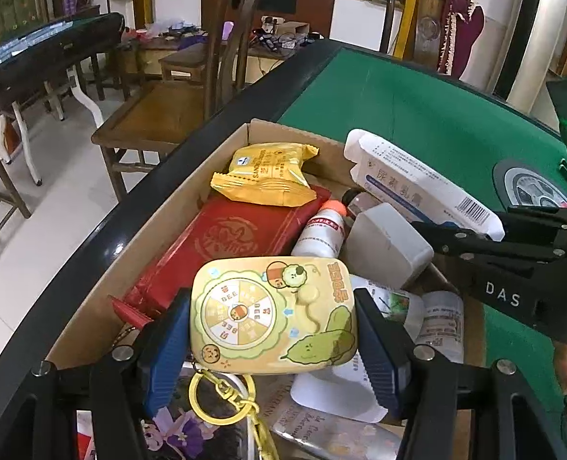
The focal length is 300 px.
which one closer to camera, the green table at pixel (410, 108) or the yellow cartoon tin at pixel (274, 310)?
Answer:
The yellow cartoon tin sits closer.
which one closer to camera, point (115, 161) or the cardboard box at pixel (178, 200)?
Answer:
The cardboard box at pixel (178, 200) sits closer.
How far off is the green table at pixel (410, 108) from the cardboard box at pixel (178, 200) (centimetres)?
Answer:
approx 38.4 cm
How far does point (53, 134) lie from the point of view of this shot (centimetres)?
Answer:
Somewhere near 156.5 cm.
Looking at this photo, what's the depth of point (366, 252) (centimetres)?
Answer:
I'd say 17.7 cm.
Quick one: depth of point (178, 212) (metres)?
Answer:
Roughly 0.189 m from the viewpoint.
